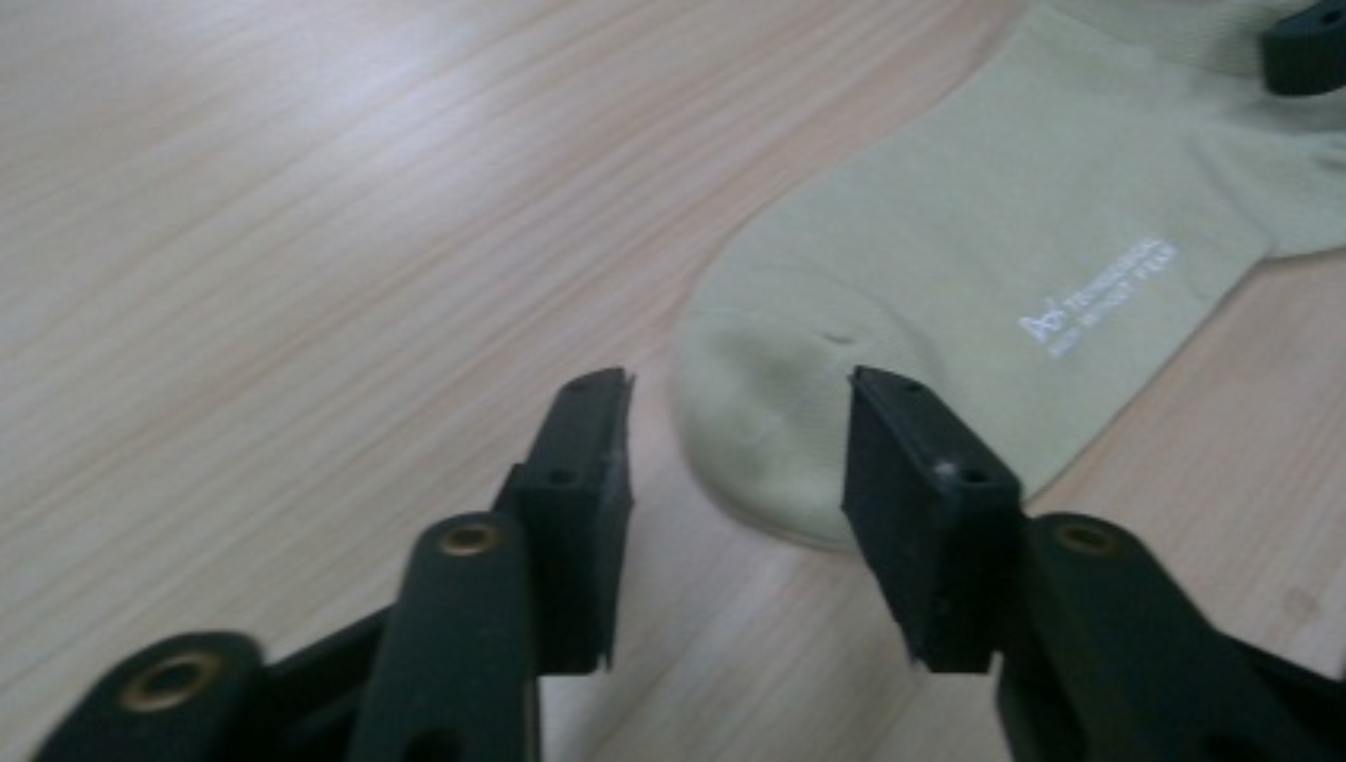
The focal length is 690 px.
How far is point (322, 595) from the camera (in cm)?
12.2
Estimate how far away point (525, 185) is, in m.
0.17
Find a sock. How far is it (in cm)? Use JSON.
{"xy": [1007, 258], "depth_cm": 15.8}
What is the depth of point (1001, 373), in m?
0.14
